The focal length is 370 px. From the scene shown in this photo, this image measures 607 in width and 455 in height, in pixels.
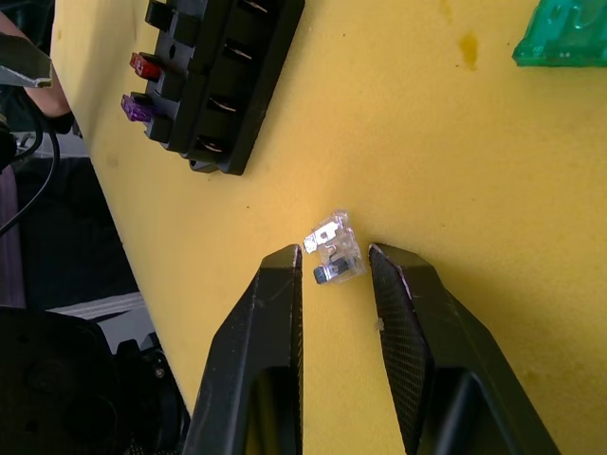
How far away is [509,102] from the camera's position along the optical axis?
7.5 cm

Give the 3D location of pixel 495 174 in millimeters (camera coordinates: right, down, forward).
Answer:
(40, -10, 77)

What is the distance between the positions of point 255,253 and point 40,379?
183 mm

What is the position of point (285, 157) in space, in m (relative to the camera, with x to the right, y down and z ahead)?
(-0.006, -0.022, 0.123)

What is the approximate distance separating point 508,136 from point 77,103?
37.1 cm

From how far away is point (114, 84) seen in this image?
255 mm

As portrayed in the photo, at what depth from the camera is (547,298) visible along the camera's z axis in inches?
2.77

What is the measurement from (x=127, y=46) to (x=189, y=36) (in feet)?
0.507

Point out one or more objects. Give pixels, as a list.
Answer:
- clear fuse [334,257]

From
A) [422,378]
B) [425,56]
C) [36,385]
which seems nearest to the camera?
[422,378]

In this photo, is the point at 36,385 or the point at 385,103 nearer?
the point at 385,103

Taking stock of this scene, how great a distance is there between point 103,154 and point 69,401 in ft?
0.543

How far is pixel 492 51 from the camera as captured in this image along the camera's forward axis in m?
0.077

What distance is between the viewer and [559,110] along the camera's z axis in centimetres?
6.9

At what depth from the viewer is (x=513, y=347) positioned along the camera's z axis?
75mm

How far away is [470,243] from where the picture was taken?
0.264ft

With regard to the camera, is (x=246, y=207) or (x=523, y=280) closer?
(x=523, y=280)

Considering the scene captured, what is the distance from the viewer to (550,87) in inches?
2.75
